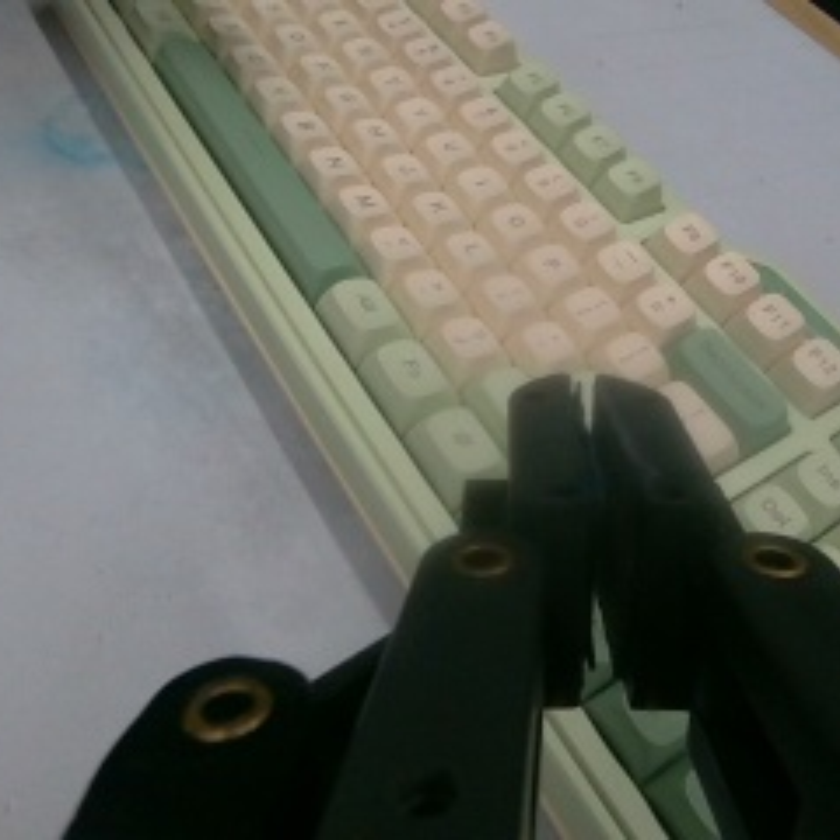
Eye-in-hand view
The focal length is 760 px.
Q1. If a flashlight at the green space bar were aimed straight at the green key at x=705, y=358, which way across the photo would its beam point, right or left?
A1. Right

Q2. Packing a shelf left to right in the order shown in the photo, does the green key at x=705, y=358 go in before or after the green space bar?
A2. After

